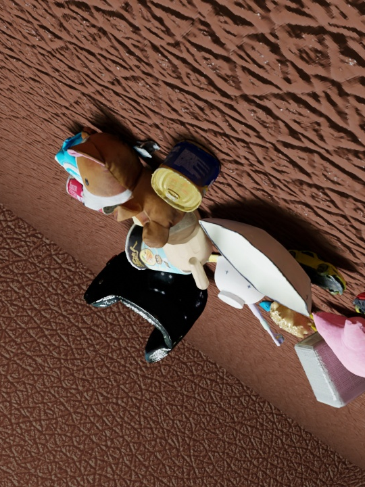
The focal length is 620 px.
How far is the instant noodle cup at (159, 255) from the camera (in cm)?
117.5
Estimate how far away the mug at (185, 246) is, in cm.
103.6
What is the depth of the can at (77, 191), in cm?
119.4
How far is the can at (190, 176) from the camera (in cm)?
82.3
